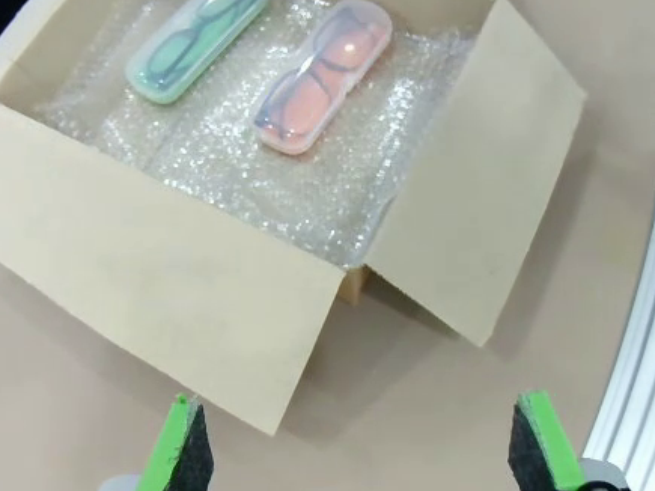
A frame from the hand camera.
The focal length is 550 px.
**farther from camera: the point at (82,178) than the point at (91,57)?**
no

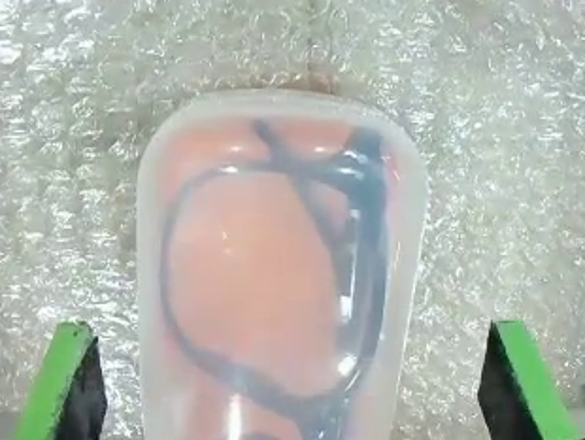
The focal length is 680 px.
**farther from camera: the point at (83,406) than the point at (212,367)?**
no

